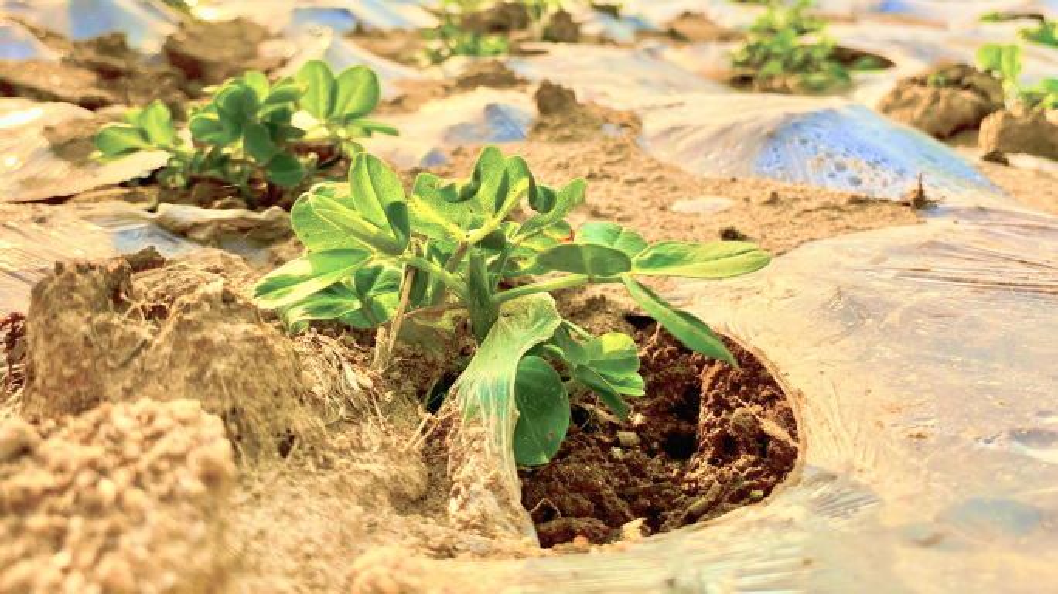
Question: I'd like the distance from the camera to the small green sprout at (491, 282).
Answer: 321 mm

